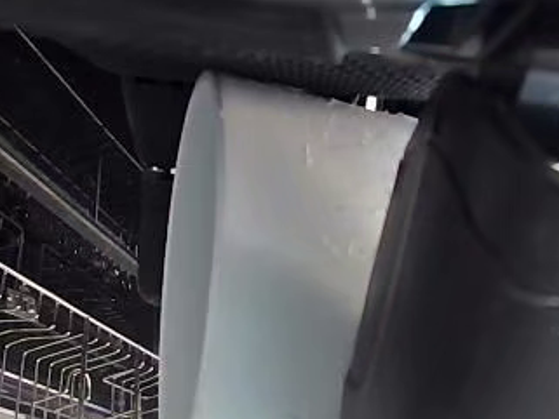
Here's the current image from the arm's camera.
(1) quick check: the point at (387, 393) or the point at (363, 171) closer to cam?
Solution: The nearer one is the point at (387, 393).
(2) quick check: the point at (117, 359) or the point at (249, 82) closer to cam?
Solution: The nearer one is the point at (249, 82).
(3) depth from camera for the point at (310, 75)
(Unit: millimeters)
Solution: I'd estimate 98 mm.
(4) Please report the distance between the lens and the point at (281, 369). (Unit: millimeters)
Solution: It's 91 mm away.
(5) how far away is the point at (244, 294) from the camera in this shot
(Unit: millimeters)
Solution: Its depth is about 88 mm.
(6) Measure the point at (363, 171) to the point at (281, 369), straight line. (Unit: millimeters)
Solution: Straight line: 38 mm.
